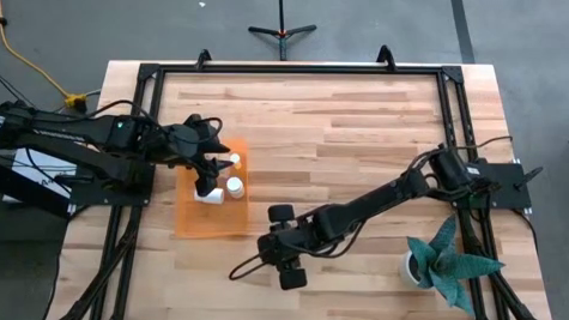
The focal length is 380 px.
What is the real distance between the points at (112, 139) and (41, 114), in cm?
14.1
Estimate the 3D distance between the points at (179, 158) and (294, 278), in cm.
35.8
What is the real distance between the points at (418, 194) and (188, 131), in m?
0.426
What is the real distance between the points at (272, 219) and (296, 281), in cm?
14.1
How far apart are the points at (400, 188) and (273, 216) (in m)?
0.319
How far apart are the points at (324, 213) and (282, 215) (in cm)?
17.3
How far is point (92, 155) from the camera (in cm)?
86.5
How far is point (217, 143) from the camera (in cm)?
76.7
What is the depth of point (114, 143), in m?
0.675
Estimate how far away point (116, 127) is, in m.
0.688
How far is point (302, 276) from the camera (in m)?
0.843
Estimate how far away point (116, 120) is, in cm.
69.4
